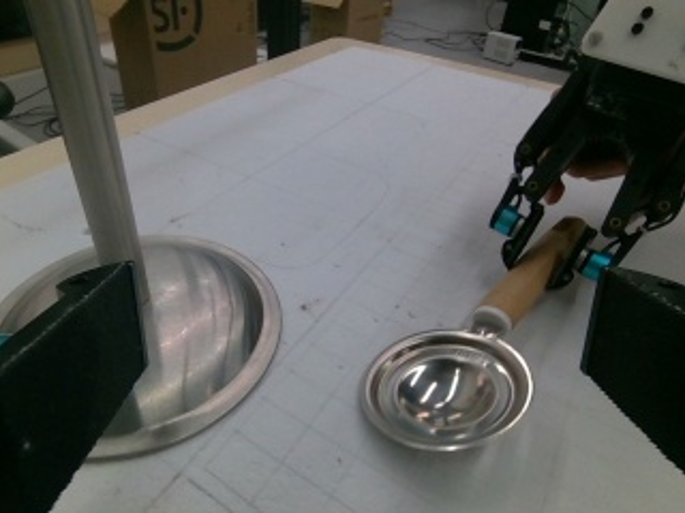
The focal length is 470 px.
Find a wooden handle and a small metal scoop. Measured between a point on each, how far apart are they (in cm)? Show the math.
Wooden handle: at (514, 296), depth ~ 23.7 cm
Small metal scoop: at (448, 387), depth ~ 21.6 cm
Offset in the image plane ~ 5.7 cm
Depth offset = 23.7 - 21.6 = 2.1 cm
Straight-line distance = sqrt(offset in the image plane**2 + depth offset**2) = sqrt(5.7**2 + 2.1**2) = 6.1 cm
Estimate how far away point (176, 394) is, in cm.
20.7
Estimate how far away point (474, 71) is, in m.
0.626
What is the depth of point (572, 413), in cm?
21.4
